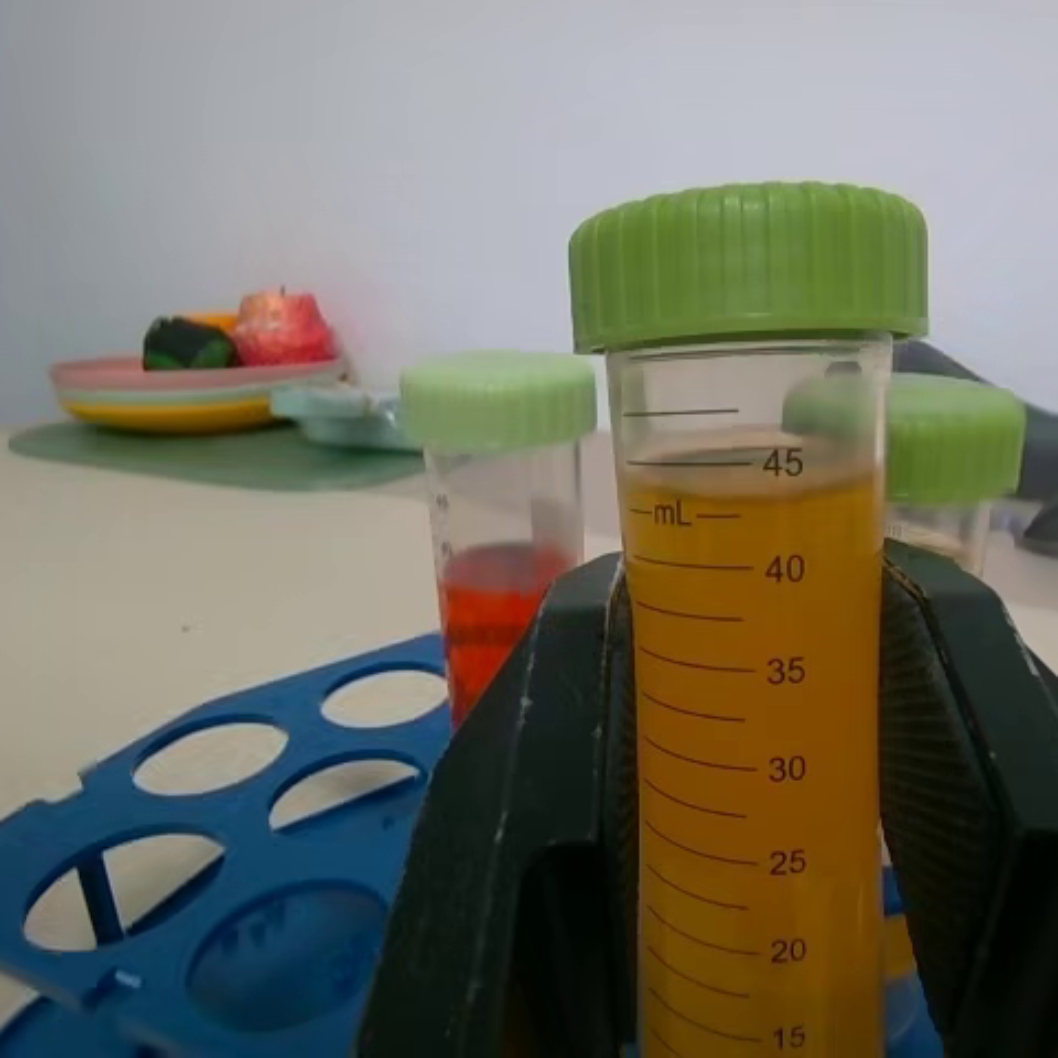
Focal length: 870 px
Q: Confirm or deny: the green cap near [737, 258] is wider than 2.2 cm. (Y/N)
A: N.
